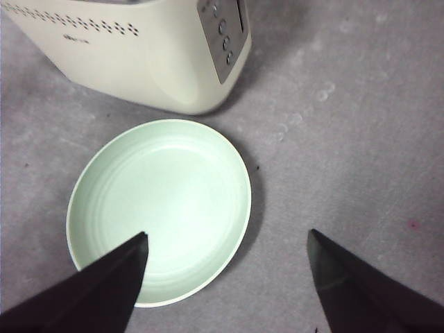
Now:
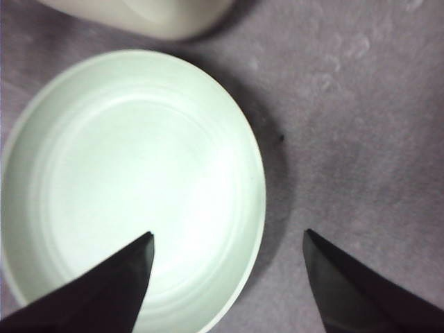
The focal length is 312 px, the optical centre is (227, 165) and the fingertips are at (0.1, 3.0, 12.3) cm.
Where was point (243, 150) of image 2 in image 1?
[236, 171]
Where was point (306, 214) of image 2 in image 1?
[274, 209]
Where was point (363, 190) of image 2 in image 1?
[306, 193]
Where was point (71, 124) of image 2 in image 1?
[122, 165]
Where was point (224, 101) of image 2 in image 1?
[224, 144]
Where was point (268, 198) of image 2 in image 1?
[252, 199]
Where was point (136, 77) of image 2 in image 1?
[169, 134]
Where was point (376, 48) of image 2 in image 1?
[306, 119]
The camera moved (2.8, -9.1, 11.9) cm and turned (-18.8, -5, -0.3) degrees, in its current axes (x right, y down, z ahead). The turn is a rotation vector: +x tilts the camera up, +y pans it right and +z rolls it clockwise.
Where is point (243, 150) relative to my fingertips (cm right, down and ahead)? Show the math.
Same point in image 1: (236, 171)
Lens distortion: small
With the camera's turn undone = (236, 171) rotated by (18.8, 5, 0.3) degrees = (265, 65)
Shift in y = 65 - 150 = -85 px
Pixels from centre = 65 - 165 = -100 px
Depth = (focal length * move down - pixels from centre * move ahead) / shift = (312 * (-9.1) - (-100) * 11.9) / (-85) = (-2839.2 - (-1190)) / (-85) = -1649.2 / (-85) = 19.4 cm
Right of the camera = (x - centre x) * depth / focal length = (243 - 227) * 19.4 / 312 = 1.0 cm
Down from the camera = (y - centre y) * depth / focal length = (150 - 165) * 19.4 / 312 = -0.9 cm
Offset = (right, down, depth) - fingertips = (1.0, -0.9, 19.4) - (0.1, 3.0, 12.3) = (0.9, -3.9, 7.1) cm
If I closed now, would that point be between the fingertips? no
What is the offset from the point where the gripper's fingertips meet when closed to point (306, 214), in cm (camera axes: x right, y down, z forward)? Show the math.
Same point in image 1: (274, 209)
Lens distortion: small
With the camera's turn undone = (274, 209) rotated by (18.8, 5, 0.3) degrees = (303, 106)
Shift in y = 106 - 214 = -108 px
Pixels from centre = 106 - 165 = -59 px
Depth = (focal length * move down - pixels from centre * move ahead) / shift = (312 * (-9.1) - (-59) * 11.9) / (-108) = (-2839.2 - (-702.1)) / (-108) = -2137.1 / (-108) = 19.8 cm
Right of the camera = (x - centre x) * depth / focal length = (306 - 227) * 19.8 / 312 = 5.0 cm
Down from the camera = (y - centre y) * depth / focal length = (214 - 165) * 19.8 / 312 = 3.1 cm
Offset = (right, down, depth) - fingertips = (5.0, 3.1, 19.8) - (0.1, 3.0, 12.3) = (4.9, 0.1, 7.5) cm
If I closed now, would that point be between the fingertips? no
